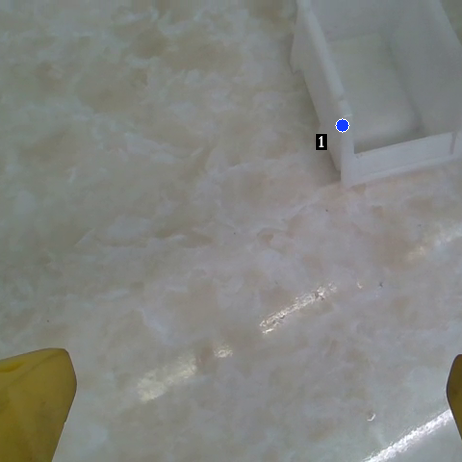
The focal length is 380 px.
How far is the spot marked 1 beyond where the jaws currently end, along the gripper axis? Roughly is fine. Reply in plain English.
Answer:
I'd say 24 centimeters.
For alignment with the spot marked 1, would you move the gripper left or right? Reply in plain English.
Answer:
That's right.
